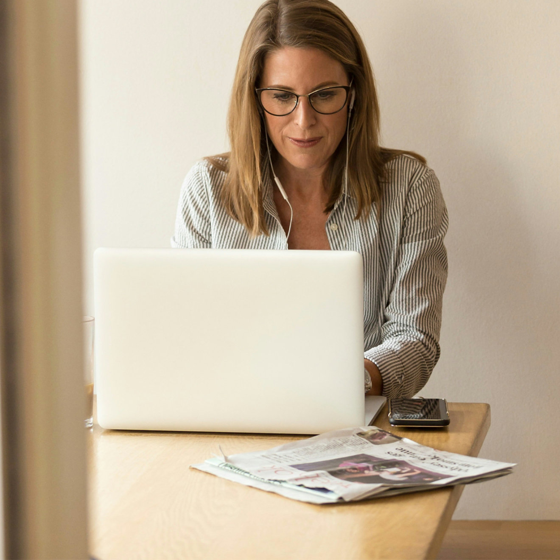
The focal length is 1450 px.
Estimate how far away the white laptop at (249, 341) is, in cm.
170.9
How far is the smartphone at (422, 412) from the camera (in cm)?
177.4
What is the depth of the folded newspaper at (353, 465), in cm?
157.7
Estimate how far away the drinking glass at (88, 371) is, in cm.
168.4
